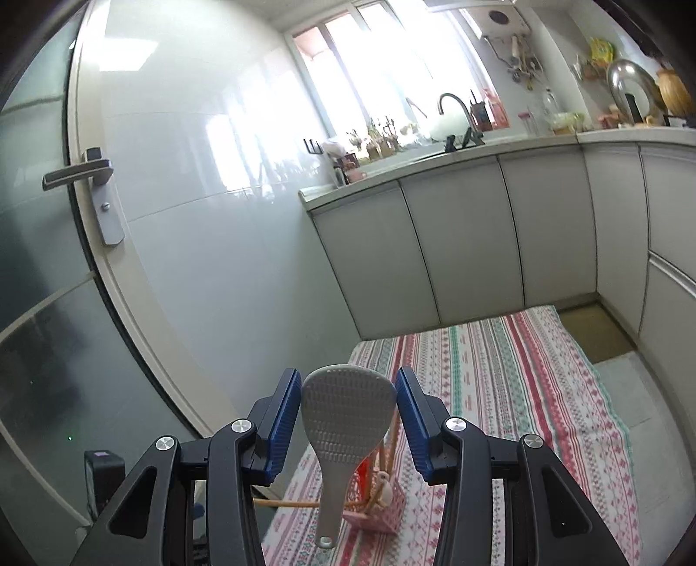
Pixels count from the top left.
The spot at (281, 140) sits 98.5 cm from the camera.
From the lens, the spot at (539, 299) is about 97.8 cm away.
The spot at (374, 312) has a depth from the camera of 125.5 cm.
